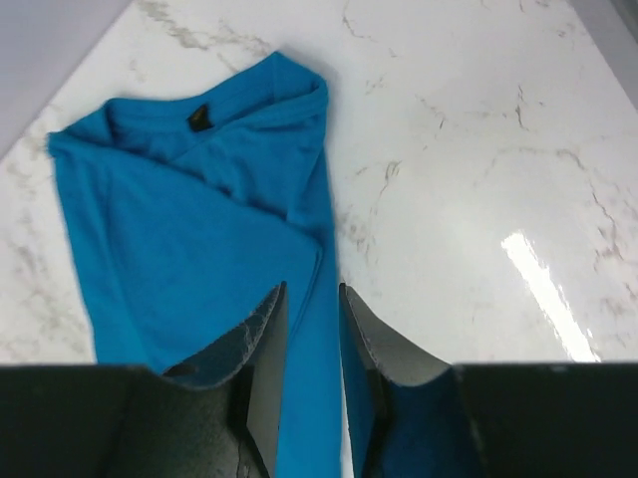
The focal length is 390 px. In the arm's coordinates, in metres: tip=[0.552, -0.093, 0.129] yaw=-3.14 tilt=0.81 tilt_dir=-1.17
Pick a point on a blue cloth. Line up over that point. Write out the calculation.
Blue cloth: at (189, 221)
Going straight down, the gripper lands at: (375, 252)
Gap right in the image ≈ -0.138 m
Gap up in the image ≈ 0.015 m
Image right, in the arm's axes = (cos(yaw), sin(yaw)) = (cos(-3.14), sin(-3.14)) = (-1.000, -0.002)
Image up, in the arm's axes = (-sin(yaw), cos(yaw)) = (0.002, -1.000)
Move = gap right × image right + gap up × image up = -0.138 × (-1.000, -0.002) + 0.015 × (0.002, -1.000) = (0.138, -0.015) m
Goal = tip + move = (0.552, -0.093) + (0.138, -0.015) = (0.690, -0.108) m
Length of the move = √(0.138² + (-0.015)²) = 0.139 m
Lined up already (within 0.02 m)? 0.139 ≥ 0.02, so no
